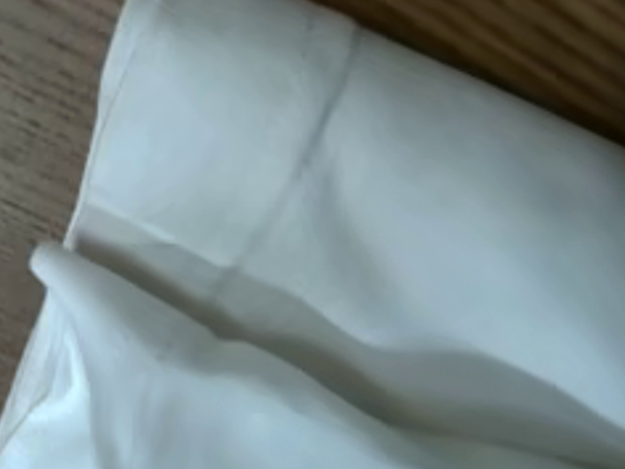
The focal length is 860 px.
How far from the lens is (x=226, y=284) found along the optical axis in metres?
0.146

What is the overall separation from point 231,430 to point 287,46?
7.0 centimetres

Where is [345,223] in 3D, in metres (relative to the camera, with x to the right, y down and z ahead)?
(0.005, -0.002, 0.138)

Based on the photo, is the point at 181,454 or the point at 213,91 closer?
the point at 213,91

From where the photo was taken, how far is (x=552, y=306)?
0.460 feet

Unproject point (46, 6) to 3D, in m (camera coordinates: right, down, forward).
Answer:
(-0.040, -0.034, 0.129)

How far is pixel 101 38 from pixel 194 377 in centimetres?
6.0

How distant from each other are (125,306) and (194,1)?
0.053 meters

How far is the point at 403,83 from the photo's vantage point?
0.130 m

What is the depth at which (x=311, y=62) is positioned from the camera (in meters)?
0.129

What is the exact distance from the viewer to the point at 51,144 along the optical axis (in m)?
0.140

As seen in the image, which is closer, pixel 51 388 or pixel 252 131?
pixel 252 131

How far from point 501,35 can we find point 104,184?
2.55 inches

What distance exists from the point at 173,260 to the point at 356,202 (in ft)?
0.108

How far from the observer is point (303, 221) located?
0.455 ft

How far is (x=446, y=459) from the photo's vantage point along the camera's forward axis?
0.514 feet

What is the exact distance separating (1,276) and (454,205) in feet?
0.267

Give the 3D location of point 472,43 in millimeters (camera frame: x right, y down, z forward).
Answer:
(22, -27, 127)

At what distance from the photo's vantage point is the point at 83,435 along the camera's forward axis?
161 mm

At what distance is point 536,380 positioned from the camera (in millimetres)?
149

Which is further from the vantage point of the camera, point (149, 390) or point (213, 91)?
point (149, 390)
